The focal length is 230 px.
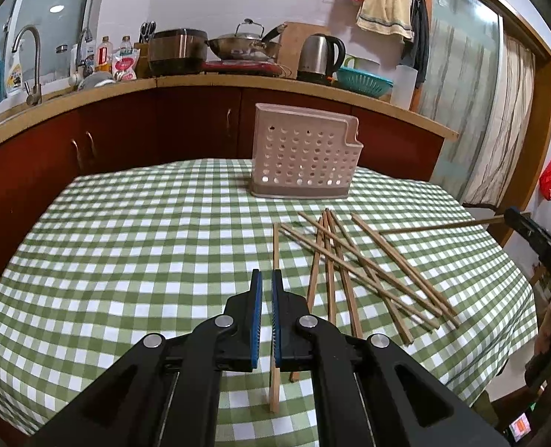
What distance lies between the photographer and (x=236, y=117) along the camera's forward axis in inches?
28.38

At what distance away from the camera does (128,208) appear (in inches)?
12.01

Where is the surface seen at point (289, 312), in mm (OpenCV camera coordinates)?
(6, 37, 89)

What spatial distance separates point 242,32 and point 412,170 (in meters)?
0.83

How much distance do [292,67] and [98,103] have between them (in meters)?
0.94

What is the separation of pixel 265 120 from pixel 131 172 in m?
0.30

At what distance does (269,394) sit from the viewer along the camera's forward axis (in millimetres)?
143

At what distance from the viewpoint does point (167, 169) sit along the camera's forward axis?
1.394 feet

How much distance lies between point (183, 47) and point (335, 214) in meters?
0.93

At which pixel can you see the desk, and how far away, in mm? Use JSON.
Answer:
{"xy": [137, 241], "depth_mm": 256}

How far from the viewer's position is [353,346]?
7.2cm

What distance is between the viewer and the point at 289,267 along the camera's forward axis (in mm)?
262

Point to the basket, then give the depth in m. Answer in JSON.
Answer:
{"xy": [304, 156], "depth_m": 0.341}

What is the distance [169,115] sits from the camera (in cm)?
74.5

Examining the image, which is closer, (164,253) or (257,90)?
(164,253)

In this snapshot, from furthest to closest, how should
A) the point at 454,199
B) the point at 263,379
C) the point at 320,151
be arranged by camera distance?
the point at 454,199 > the point at 320,151 > the point at 263,379

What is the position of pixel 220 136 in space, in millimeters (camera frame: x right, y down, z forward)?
(-198, -316, 770)

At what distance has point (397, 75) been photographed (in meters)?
0.80

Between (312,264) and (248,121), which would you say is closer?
(312,264)
